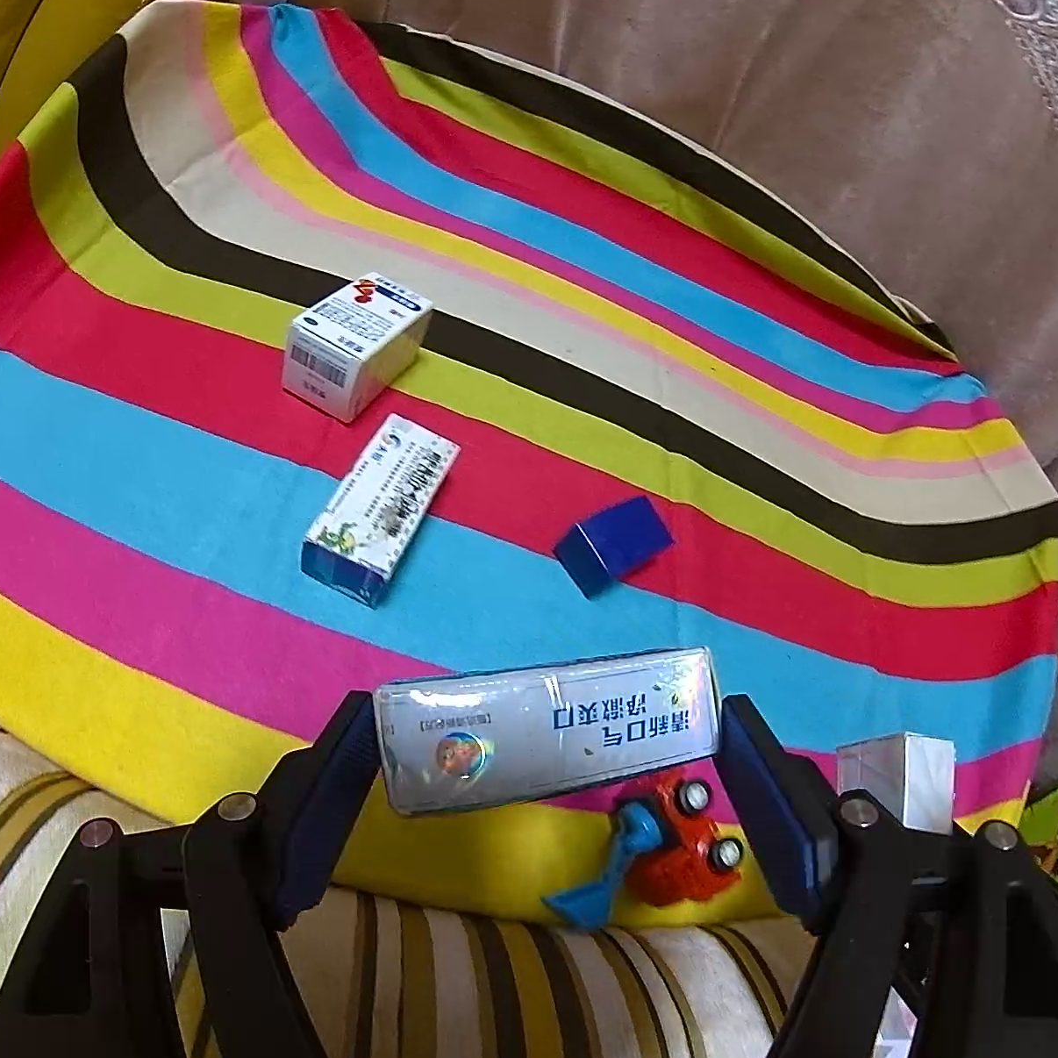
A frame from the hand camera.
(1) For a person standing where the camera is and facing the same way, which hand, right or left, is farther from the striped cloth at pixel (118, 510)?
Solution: right
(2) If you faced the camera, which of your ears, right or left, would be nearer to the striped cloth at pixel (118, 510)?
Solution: right
